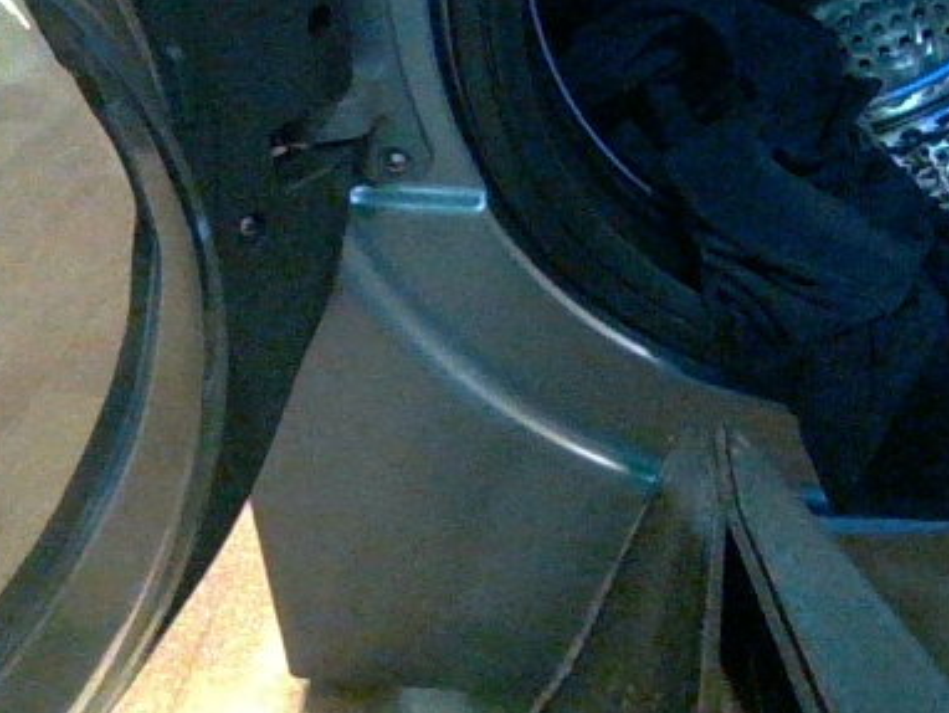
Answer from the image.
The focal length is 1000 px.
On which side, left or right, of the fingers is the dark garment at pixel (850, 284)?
Right.
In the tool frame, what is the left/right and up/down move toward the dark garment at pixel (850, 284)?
Right by 0.097 m / down by 0.150 m.
